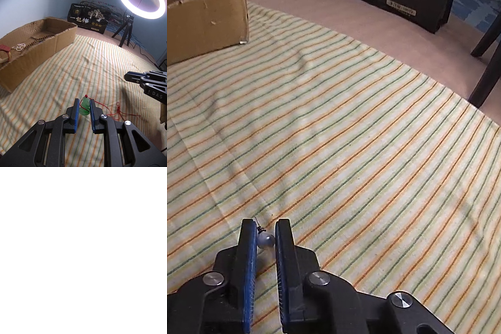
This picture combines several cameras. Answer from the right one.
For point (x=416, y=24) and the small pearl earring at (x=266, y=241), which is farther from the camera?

point (x=416, y=24)

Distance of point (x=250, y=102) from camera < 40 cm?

yes

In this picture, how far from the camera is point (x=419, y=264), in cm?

about 14.0 cm

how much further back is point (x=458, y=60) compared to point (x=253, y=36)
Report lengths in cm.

about 5.3 cm

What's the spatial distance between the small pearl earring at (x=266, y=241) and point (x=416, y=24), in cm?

about 35.1 cm

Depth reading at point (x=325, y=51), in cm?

about 23.9 cm

